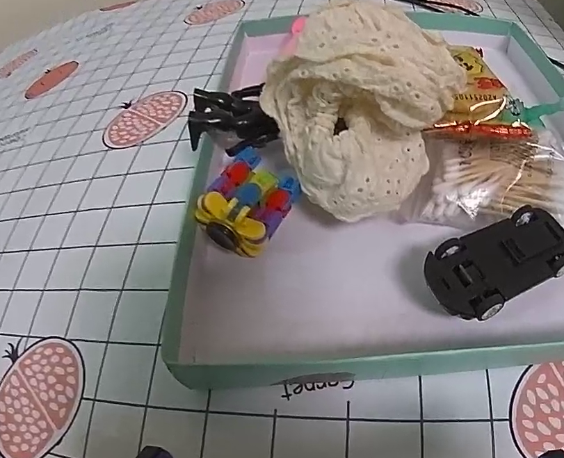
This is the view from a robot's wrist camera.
10 cm — is the spot at (482, 140) closer than that to the camera? (Y/N)
N
How far is the teal tray located at (412, 367) from the spot at (349, 211) in centimeters? Reply in plain English.
Close to 7.1 cm.
How far is the black toy car located at (503, 260) from where the picture was taken in centimeters? Reply in plain English.
The black toy car located at (503, 260) sits about 15.9 cm away.
